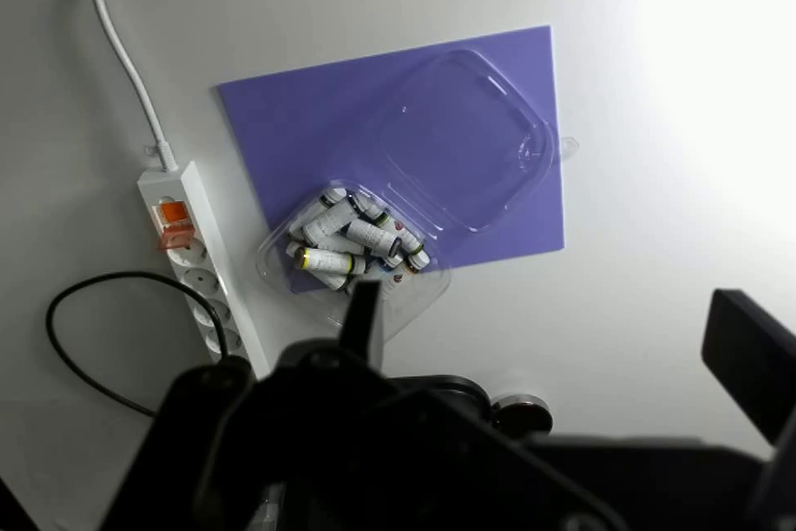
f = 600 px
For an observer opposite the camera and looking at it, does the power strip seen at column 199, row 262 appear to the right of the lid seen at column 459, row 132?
yes
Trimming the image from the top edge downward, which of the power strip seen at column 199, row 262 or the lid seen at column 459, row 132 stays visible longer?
the power strip
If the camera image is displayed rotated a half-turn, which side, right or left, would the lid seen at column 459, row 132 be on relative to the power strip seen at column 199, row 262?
left
